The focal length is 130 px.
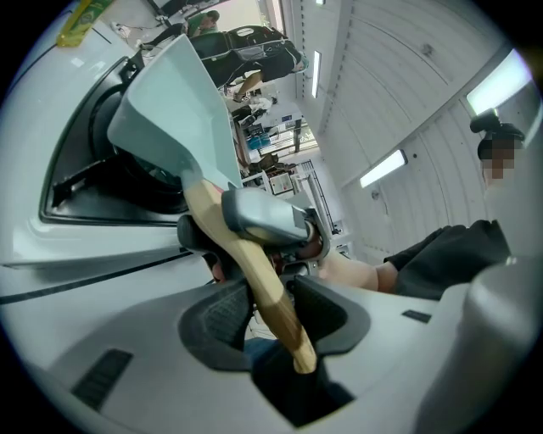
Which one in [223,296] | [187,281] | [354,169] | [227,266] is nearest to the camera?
[223,296]

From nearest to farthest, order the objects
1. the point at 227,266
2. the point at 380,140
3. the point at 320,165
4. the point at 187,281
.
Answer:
the point at 227,266 → the point at 187,281 → the point at 380,140 → the point at 320,165

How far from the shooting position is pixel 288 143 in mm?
4566

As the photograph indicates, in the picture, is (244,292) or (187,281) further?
(187,281)

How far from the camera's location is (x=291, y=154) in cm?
464.5

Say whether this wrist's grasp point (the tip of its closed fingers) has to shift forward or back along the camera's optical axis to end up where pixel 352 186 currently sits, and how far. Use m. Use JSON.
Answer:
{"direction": "forward", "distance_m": 3.016}

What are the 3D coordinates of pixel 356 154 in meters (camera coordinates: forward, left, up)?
(2.406, -1.903, 1.417)

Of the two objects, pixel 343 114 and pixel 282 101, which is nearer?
pixel 343 114

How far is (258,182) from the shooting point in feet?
10.102

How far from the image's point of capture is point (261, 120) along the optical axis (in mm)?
4204

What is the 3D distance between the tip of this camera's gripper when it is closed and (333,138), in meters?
4.117

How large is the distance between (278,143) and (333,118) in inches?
94.03

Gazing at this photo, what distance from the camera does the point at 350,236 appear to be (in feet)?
11.535

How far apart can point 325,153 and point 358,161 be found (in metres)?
1.355

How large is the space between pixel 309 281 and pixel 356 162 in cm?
338.8

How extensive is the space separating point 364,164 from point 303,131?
3159mm

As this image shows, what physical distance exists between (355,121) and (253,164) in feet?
8.087

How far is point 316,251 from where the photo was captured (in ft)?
0.496

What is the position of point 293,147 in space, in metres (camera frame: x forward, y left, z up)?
(4.583, -0.850, 2.750)

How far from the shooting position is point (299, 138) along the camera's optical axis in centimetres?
445.2

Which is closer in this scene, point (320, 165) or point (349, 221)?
point (349, 221)

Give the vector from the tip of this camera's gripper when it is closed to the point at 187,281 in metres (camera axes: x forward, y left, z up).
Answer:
(0.086, 0.162, -0.065)

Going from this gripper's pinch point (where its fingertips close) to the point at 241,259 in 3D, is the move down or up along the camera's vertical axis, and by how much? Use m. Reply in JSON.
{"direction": "up", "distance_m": 0.027}

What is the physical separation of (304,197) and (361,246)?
4.329 metres

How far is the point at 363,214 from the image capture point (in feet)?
9.858

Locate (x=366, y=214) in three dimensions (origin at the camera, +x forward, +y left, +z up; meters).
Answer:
(2.836, -2.420, 0.087)

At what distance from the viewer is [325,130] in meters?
3.311
